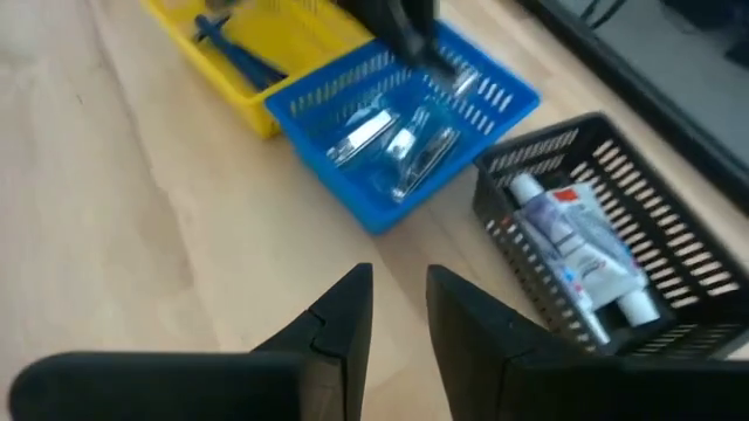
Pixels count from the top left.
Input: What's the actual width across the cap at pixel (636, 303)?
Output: 0.019 meters
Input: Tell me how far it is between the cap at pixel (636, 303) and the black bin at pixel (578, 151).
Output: 0.112 meters
